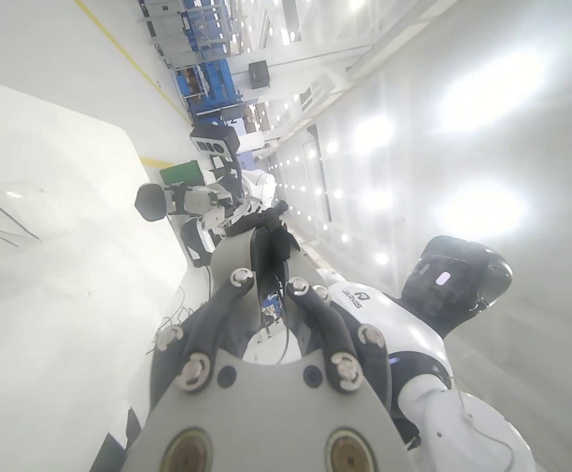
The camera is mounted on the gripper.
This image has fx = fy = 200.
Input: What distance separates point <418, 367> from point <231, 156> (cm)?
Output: It's about 50.1 centimeters.
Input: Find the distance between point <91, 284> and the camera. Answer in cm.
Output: The camera is 41.1 centimeters from point <91, 284>.
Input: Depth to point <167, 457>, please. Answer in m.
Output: That's 0.044 meters.
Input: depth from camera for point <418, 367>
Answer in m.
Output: Roughly 0.373 meters.
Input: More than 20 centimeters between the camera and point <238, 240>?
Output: nope
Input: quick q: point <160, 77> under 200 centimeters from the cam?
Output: nope
